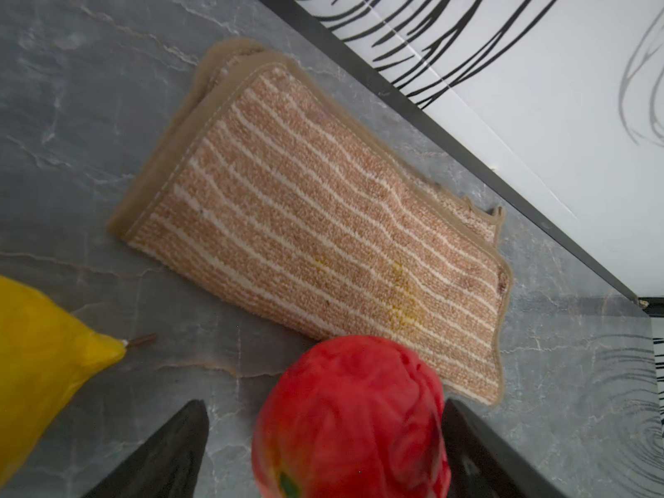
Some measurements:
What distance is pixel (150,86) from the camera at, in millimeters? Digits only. 116
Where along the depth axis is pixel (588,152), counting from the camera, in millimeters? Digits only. 263
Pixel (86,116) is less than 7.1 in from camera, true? yes
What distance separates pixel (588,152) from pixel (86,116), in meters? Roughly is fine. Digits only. 0.37
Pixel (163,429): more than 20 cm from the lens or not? no
